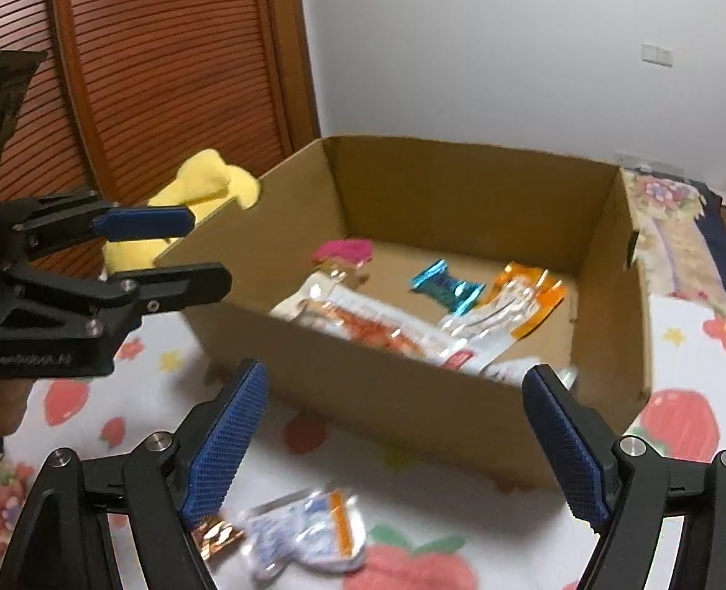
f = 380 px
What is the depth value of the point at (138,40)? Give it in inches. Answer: 26.4
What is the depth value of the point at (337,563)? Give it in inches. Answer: 7.2
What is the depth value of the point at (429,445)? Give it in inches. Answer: 8.7
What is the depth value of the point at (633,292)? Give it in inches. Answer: 6.6
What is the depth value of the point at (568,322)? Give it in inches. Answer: 11.8
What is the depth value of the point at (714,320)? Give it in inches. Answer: 10.1
